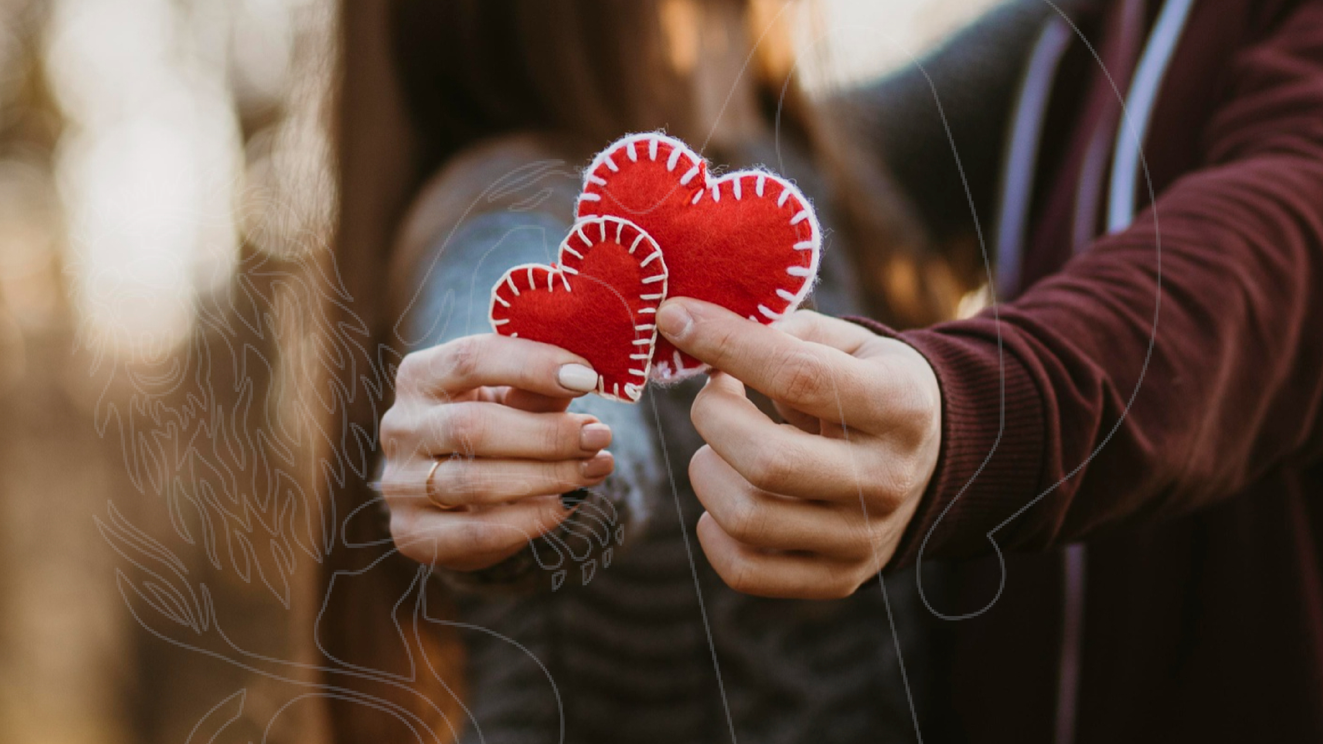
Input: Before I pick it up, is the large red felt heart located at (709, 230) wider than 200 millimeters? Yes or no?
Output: No
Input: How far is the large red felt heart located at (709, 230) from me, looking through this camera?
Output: 30.1 centimeters
